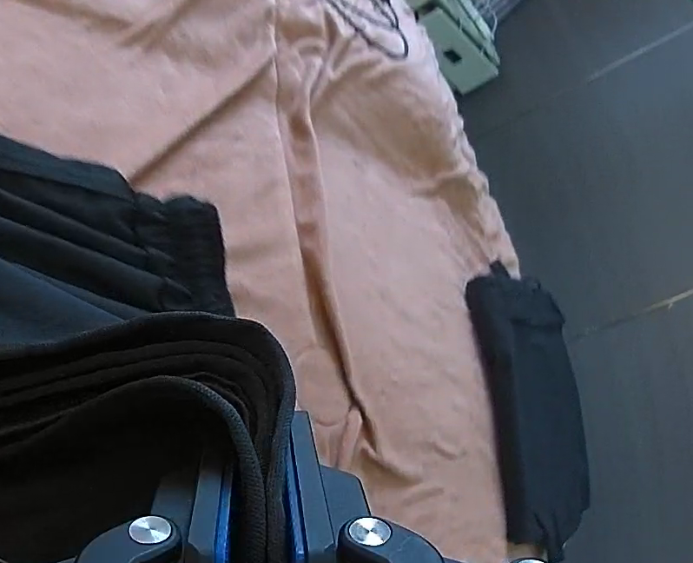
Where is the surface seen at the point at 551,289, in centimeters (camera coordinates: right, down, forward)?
(61.9, 2.4, 151.1)

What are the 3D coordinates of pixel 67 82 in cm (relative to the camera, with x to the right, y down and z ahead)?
(-15.6, -11.7, 25.9)

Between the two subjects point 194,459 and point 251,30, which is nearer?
point 194,459

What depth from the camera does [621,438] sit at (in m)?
1.32

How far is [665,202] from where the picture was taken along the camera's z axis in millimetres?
1327

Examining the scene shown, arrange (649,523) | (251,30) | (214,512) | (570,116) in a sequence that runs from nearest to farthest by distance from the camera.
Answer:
(214,512)
(251,30)
(649,523)
(570,116)

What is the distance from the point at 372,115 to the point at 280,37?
0.13 meters

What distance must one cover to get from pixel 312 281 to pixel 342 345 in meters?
0.05

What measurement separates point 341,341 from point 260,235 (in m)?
0.09

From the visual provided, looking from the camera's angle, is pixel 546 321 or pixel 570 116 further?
pixel 570 116

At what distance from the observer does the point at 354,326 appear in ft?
1.25

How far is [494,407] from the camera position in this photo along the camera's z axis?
1.722 feet

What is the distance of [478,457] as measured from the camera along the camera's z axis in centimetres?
47.5

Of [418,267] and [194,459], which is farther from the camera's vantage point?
[418,267]

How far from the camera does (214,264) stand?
0.24 metres

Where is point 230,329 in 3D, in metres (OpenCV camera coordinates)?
(-0.027, 0.011, 0.121)

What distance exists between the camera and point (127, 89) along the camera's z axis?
11.60 inches

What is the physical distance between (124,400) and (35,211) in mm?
119

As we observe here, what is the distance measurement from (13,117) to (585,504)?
718 millimetres

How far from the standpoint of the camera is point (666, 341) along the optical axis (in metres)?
1.28

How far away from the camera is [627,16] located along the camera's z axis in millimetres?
1419

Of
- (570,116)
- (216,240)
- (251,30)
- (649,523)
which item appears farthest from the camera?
(570,116)

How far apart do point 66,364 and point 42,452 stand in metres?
0.03
